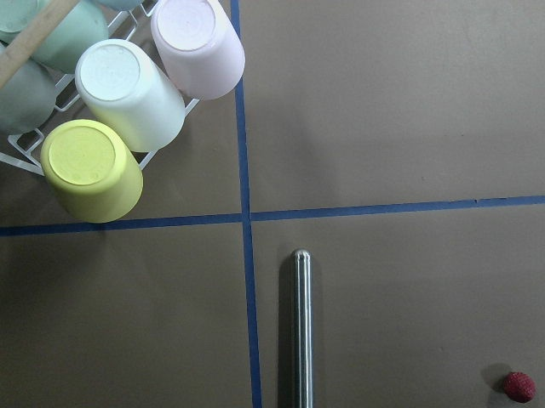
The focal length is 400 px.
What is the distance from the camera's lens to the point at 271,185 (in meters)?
0.446

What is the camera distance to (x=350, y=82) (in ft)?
1.522

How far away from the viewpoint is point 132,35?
0.452 meters

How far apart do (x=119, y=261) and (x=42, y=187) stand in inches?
4.64

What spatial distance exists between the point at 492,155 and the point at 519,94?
8.5 centimetres

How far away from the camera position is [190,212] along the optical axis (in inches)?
17.24

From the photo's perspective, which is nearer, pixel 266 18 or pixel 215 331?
pixel 215 331

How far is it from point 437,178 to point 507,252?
0.376ft

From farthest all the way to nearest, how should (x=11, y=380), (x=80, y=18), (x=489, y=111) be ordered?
1. (x=489, y=111)
2. (x=11, y=380)
3. (x=80, y=18)

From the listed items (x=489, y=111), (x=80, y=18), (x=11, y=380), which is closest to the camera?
(x=80, y=18)

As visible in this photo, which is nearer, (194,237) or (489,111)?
(194,237)

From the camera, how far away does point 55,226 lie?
1.405 ft

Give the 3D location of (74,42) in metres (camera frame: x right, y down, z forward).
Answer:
(-0.167, -0.139, 0.333)

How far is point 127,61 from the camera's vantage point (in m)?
0.290

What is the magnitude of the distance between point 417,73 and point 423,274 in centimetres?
23.6

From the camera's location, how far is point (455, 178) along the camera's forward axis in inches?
18.02

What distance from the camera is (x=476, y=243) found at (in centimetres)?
45.1

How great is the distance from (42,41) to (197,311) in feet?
0.938

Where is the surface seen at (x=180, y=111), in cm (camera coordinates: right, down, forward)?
(-8.3, -8.5, 35.6)

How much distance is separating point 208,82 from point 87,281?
24.9cm

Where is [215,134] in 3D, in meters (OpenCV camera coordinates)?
(-0.066, -0.081, 0.449)

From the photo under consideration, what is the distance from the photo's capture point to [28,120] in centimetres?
35.2
